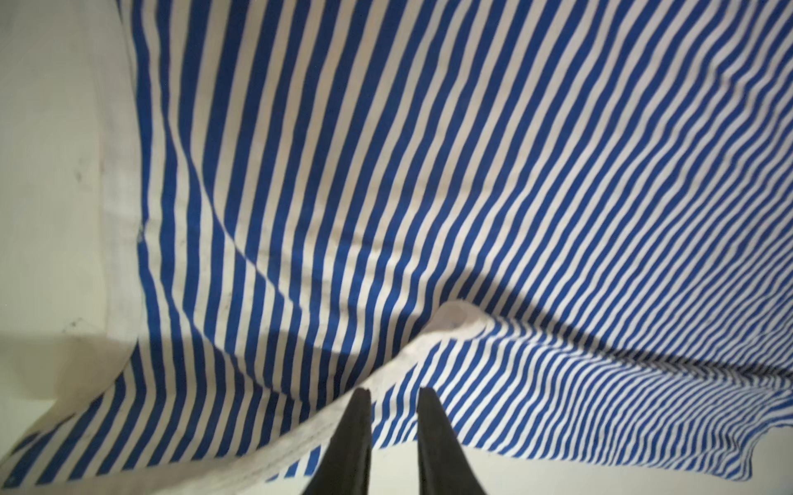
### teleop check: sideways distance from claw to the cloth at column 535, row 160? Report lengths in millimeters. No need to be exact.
right: 64

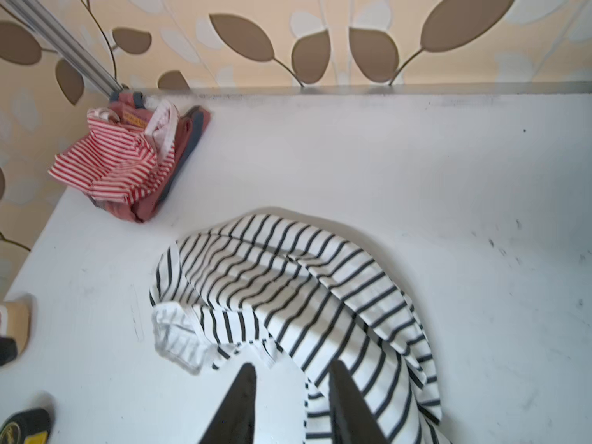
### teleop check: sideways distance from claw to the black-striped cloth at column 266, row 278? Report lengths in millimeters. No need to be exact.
left: 31

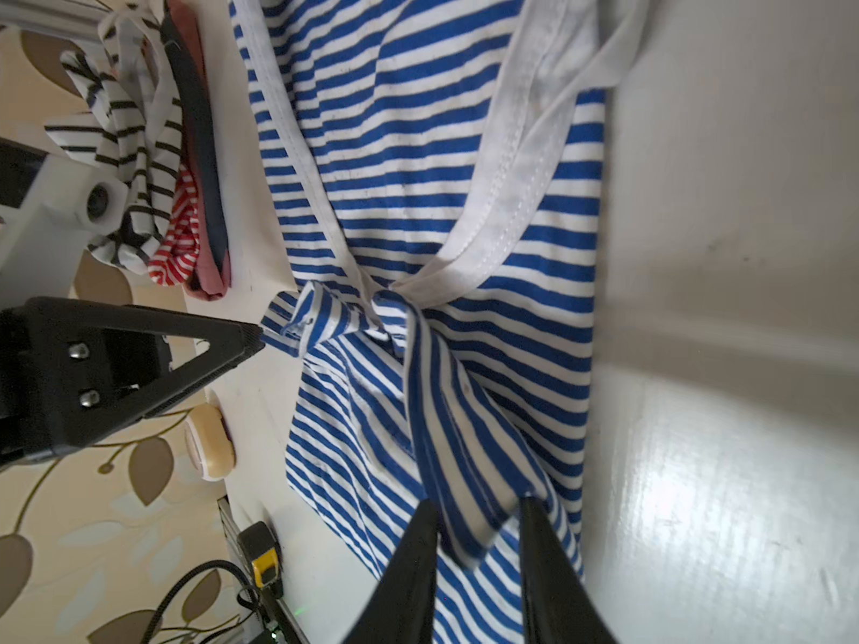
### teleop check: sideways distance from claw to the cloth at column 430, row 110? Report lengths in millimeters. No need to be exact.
left: 16

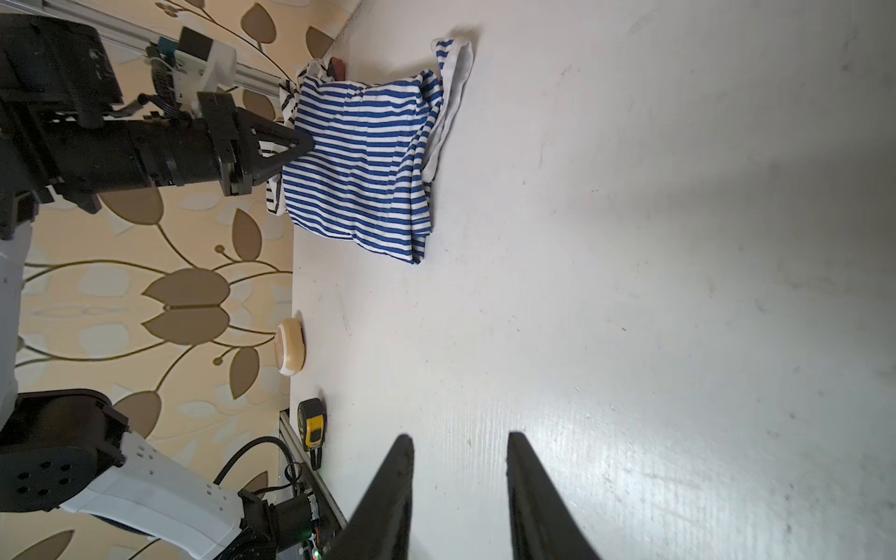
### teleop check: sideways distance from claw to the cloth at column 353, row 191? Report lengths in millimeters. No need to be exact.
left: 116

